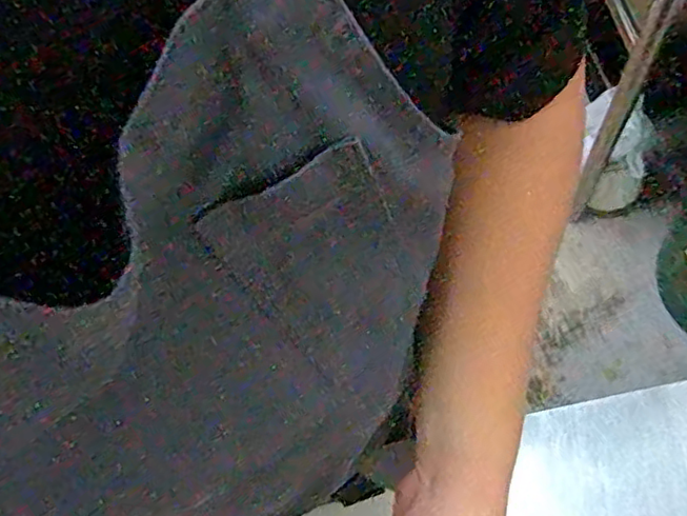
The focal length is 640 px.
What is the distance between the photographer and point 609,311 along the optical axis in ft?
4.544

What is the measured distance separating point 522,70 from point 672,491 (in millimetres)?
432

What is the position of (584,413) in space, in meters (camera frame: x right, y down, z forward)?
(0.227, 0.146, 0.580)

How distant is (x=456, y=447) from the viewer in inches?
14.03

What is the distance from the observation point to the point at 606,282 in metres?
1.415

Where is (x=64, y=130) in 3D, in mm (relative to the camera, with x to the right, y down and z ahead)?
(-107, -49, 254)

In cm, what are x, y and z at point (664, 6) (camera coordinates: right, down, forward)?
(45.1, -34.9, 87.5)

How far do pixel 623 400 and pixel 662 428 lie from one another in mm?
40

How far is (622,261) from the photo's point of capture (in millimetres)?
1420

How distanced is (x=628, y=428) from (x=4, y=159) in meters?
0.546

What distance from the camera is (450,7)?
1.011 feet

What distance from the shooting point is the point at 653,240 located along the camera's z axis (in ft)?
4.481

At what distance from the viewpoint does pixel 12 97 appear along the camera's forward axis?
0.247 metres

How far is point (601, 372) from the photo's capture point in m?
1.341

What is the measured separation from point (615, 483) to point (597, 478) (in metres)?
0.017

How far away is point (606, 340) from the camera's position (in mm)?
1367
